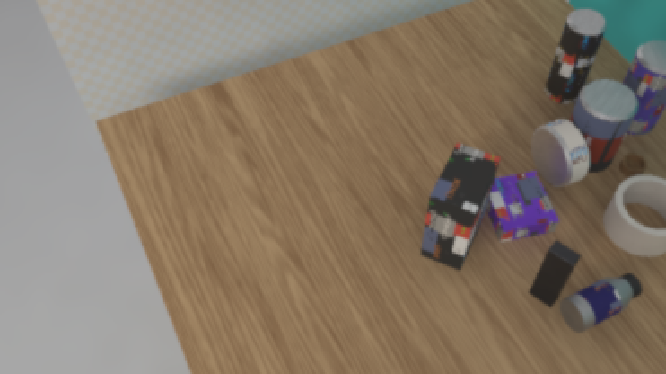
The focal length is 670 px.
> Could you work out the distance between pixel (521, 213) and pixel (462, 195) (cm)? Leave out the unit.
14.3
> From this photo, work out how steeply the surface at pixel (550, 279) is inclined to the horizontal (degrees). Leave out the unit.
90
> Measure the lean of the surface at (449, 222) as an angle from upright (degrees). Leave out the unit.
0
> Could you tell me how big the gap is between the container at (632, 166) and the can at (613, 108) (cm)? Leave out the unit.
1.1
